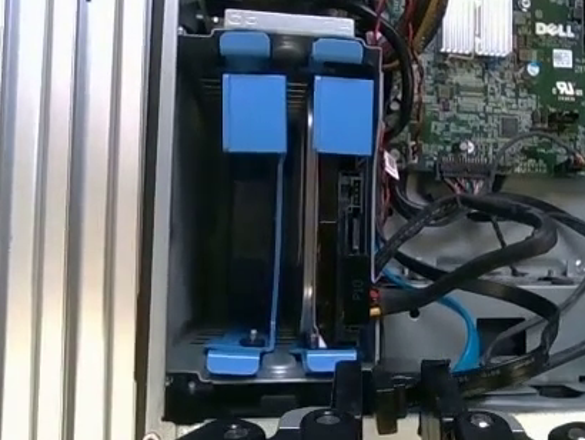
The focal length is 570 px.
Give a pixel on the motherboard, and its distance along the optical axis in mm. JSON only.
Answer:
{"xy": [562, 77], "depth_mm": 336}

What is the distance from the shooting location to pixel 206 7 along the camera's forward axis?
0.686ft

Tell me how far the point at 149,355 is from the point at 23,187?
0.206 metres

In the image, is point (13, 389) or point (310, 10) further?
point (13, 389)

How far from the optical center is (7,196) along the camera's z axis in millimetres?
334

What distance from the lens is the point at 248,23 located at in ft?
0.622

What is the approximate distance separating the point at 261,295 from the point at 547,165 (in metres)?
0.190

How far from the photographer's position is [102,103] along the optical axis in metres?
0.344

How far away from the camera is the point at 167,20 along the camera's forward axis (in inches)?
6.94

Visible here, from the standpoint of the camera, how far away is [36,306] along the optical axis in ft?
1.086

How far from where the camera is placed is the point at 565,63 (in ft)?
1.103

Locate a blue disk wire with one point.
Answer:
(471, 346)

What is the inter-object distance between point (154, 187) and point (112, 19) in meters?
0.216

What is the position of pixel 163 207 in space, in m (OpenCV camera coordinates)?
(-0.038, -0.004, 0.173)

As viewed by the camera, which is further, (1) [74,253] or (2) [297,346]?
(1) [74,253]

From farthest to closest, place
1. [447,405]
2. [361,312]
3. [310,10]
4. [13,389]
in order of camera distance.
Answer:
[13,389], [310,10], [361,312], [447,405]

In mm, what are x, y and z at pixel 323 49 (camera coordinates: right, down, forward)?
(10, -57, 188)

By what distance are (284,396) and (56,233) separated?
0.207 m

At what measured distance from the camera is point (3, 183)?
0.334 metres
